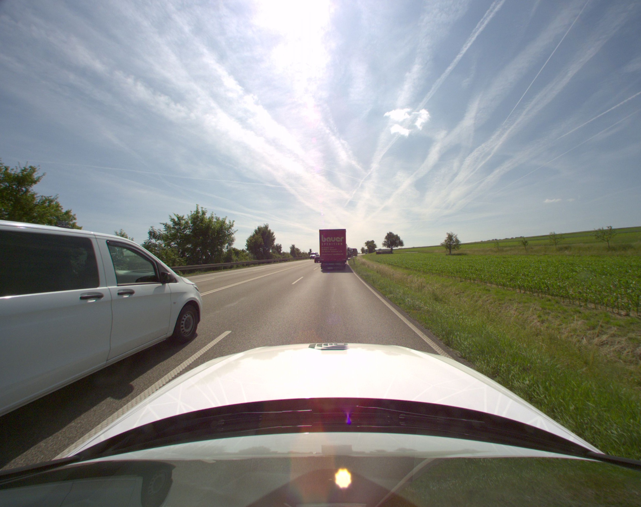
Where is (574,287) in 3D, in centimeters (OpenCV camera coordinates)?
(1138, 159, 1093)

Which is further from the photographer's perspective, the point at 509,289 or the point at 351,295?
the point at 509,289

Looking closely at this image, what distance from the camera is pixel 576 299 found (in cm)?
956

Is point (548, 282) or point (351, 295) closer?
point (351, 295)

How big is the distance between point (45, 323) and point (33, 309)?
0.16m

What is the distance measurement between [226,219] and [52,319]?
30196mm

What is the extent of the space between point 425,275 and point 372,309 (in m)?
17.2

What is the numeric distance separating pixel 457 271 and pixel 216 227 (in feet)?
84.3

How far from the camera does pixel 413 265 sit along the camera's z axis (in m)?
34.6

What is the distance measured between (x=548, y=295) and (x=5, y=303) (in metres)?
16.0

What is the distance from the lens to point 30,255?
216 cm

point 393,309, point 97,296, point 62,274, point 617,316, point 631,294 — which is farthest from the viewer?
point 631,294

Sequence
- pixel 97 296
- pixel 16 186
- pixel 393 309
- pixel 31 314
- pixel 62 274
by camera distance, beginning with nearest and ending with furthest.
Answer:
pixel 31 314, pixel 62 274, pixel 97 296, pixel 393 309, pixel 16 186

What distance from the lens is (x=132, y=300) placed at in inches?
126

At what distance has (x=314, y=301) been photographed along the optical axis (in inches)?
309

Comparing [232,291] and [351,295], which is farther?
[232,291]

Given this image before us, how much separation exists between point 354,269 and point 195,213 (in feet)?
64.6

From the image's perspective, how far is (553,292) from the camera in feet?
34.5

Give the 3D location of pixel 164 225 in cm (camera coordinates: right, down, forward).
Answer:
(-1748, -281, 2609)

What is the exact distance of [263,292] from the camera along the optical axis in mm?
9894

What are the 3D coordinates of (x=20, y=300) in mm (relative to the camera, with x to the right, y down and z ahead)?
(-2613, 409, 2056)

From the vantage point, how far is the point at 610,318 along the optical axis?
7520 millimetres

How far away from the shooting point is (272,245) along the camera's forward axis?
5187cm
